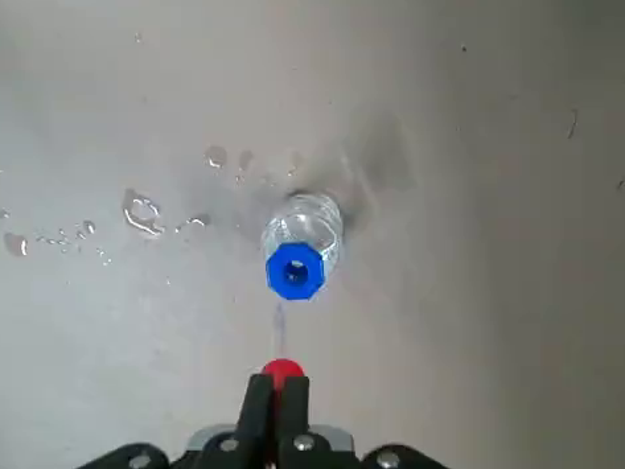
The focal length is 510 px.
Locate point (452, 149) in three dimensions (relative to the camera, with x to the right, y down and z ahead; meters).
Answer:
(0.105, -0.064, 0.384)

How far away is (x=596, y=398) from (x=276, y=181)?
0.325 meters

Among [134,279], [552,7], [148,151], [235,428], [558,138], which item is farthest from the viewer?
[134,279]

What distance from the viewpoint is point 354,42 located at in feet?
1.205

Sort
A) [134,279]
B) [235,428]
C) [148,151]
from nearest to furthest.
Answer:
[235,428] < [148,151] < [134,279]

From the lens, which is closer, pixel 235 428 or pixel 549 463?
pixel 235 428

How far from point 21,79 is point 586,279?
1.550ft

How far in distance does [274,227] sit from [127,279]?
0.163m

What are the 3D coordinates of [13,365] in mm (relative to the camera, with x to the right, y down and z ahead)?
(-277, 121, 472)

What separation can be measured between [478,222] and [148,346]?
0.301m

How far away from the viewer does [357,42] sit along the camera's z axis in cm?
36.7

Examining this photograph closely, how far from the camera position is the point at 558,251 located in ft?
1.314

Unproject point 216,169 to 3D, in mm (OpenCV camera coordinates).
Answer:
(-76, -51, 403)

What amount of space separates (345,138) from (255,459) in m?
0.305

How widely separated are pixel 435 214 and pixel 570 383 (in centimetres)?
18.9

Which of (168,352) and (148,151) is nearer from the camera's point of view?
(148,151)

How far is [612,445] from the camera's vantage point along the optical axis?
1.467ft

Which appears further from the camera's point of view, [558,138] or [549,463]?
[549,463]

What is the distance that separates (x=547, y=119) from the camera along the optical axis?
14.66 inches

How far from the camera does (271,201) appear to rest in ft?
1.337

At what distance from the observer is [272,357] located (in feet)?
1.472

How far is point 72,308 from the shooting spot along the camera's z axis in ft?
1.478

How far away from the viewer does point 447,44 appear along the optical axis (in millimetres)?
363
